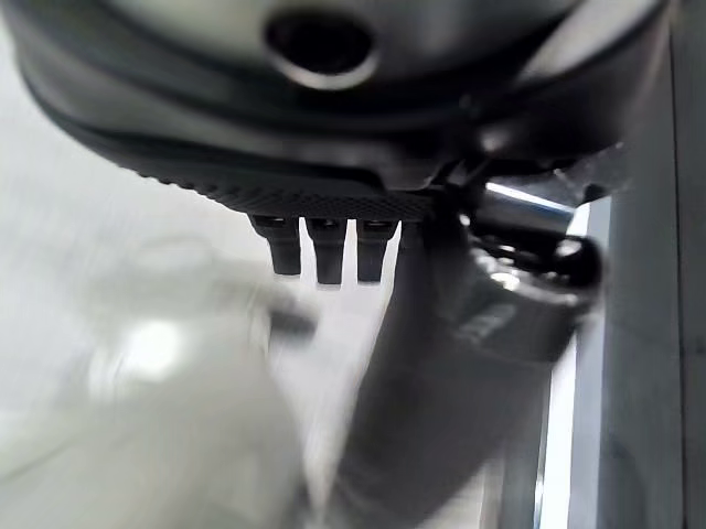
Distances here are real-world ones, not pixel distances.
distance from point [412, 157] to point [98, 213] is roughly 63.3 cm
Going straight from point [157, 197] to point [501, 365] covers 62.1 cm.
Along the camera's viewing axis, point [157, 197] is 54.8 cm out.
Of the two, point [357, 201] and point [98, 213], the one nearest the camera is point [357, 201].
The scene depth at point [412, 157] is 5.9 cm.
In this image, the depth of point [243, 202] is roughly 7.8 cm.
Measured point to point, point [243, 202] and point [357, 201] are 2.7 cm apart.
The distance from the camera to point [501, 365] is 7.8 cm.
